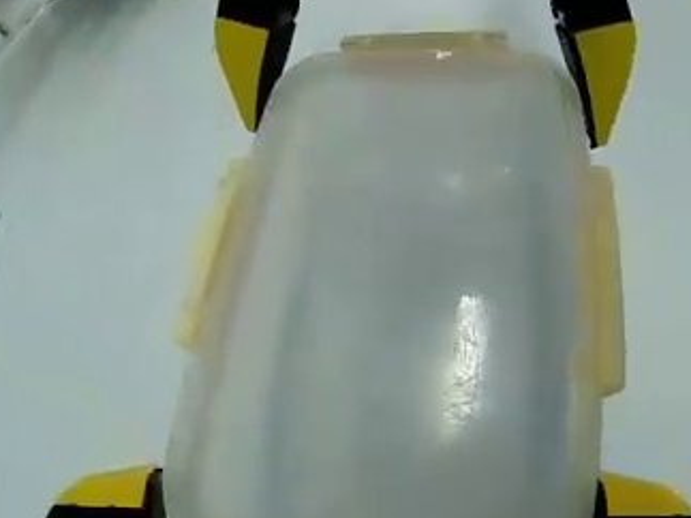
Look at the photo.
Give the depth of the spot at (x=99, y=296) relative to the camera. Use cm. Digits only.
23
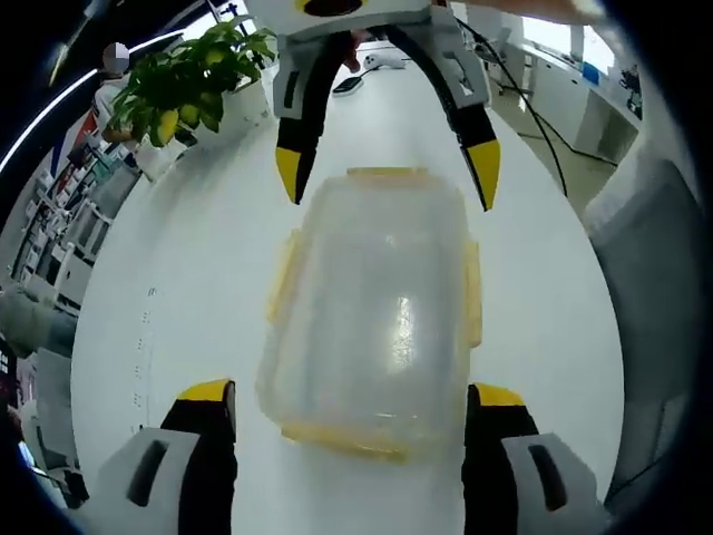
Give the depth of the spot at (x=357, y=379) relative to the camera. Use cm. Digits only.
17
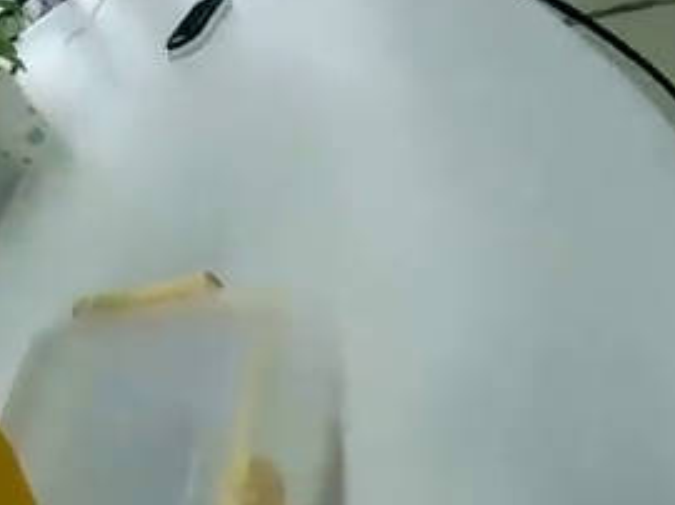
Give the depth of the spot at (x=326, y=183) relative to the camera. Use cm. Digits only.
29
